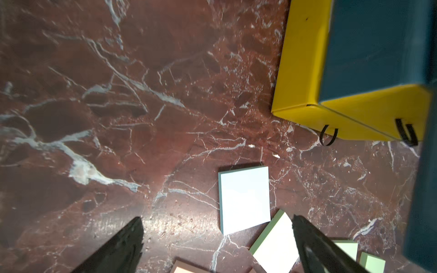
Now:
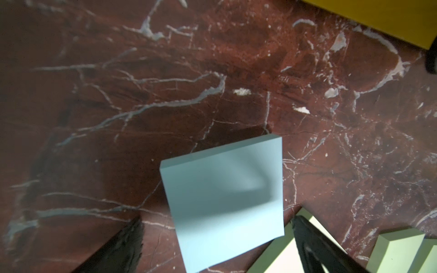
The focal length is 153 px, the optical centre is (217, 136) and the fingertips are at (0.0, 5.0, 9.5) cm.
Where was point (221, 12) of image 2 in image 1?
[245, 117]
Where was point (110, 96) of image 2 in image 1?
[205, 144]
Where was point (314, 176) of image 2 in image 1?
[284, 191]
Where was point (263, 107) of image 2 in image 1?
[259, 153]
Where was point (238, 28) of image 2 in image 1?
[251, 123]
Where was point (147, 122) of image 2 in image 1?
[215, 155]
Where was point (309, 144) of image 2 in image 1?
[280, 172]
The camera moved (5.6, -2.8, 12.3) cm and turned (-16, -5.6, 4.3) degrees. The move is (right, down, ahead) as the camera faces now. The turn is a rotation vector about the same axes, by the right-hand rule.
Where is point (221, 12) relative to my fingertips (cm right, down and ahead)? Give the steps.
In image 1: (245, 117)
Lens distortion: small
Without the rotation = (245, 117) rotated by (16, 5.6, -4.3) degrees = (260, 67)
Parallax in y = 67 - 12 = 55 px
Pixels from centre = 67 - 136 = -69 px
Depth = (focal length · move down - pixels from centre · move ahead) / parallax = (153 · (-2.8) - (-69) · 12.3) / 55 = (-428.4 - (-848.7)) / 55 = 420.3 / 55 = 7.6 cm
Right of the camera ≈ 0.2 cm
Down from the camera ≈ -5.8 cm
Offset = (right, down, depth) - fingertips = (0.2, -5.8, 7.6) - (0.0, 5.0, 9.5) = (0.2, -10.8, -1.9) cm
Between the fingers? no
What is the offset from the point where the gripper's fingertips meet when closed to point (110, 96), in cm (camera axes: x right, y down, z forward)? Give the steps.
In image 1: (205, 144)
Lens distortion: small
Without the rotation = (205, 144) rotated by (16, 5.6, -4.3) degrees = (219, 101)
Parallax in x = 219 - 110 = 109 px
Pixels from centre = 219 - 217 = 2 px
Depth = (focal length · move right - pixels from centre · move ahead) / parallax = (153 · 5.6 - 2 · 12.3) / 109 = (856.8 - 24.6) / 109 = 832.2 / 109 = 7.6 cm
Right of the camera ≈ -5.4 cm
Down from the camera ≈ -1.8 cm
Offset = (right, down, depth) - fingertips = (-5.4, -1.8, 7.6) - (0.0, 5.0, 9.5) = (-5.4, -6.8, -1.9) cm
Between the fingers? no
